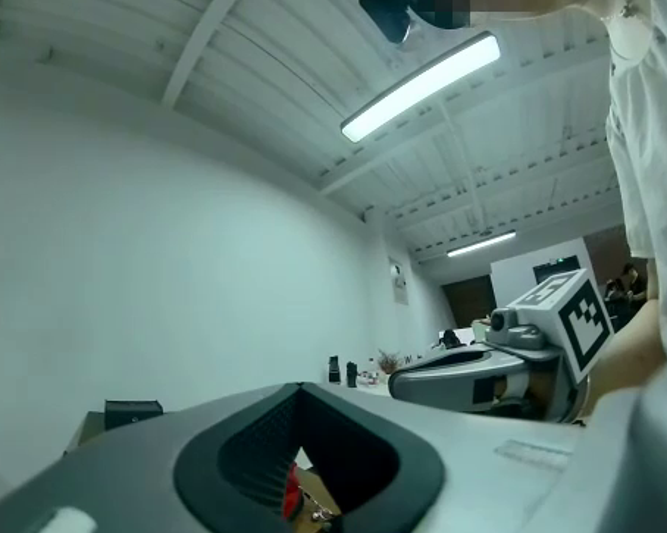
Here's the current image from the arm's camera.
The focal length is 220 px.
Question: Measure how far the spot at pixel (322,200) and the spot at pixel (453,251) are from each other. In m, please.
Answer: ~2.6 m

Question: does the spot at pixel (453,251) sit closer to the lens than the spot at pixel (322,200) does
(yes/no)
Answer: No

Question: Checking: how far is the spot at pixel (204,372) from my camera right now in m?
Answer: About 1.0 m from the camera.

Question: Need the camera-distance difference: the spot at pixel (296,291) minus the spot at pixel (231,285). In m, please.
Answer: 0.4 m behind.

